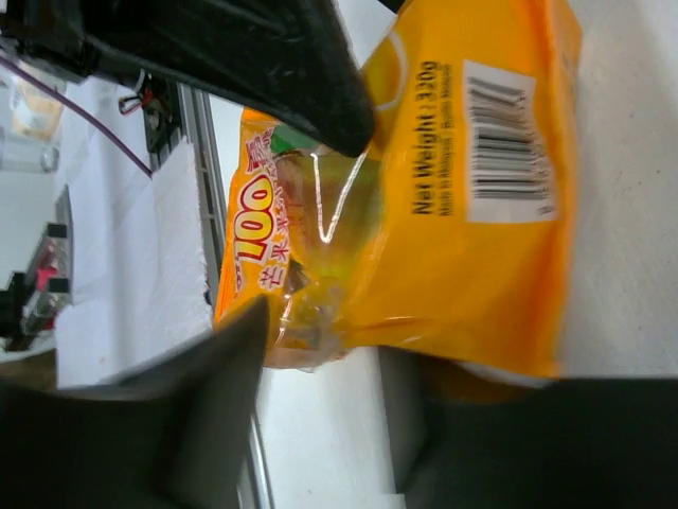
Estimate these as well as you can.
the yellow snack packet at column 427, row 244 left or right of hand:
right
